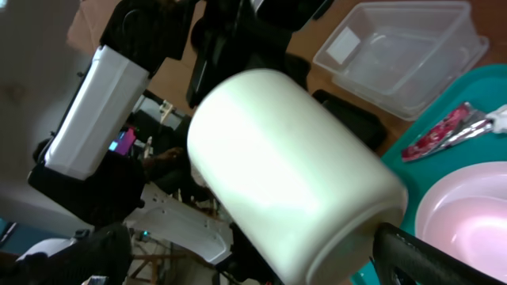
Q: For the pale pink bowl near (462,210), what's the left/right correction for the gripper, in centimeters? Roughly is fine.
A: 30cm right
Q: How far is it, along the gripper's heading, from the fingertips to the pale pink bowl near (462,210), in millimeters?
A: Approx. 215mm
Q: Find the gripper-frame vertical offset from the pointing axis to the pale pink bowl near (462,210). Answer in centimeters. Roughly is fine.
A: 17cm down
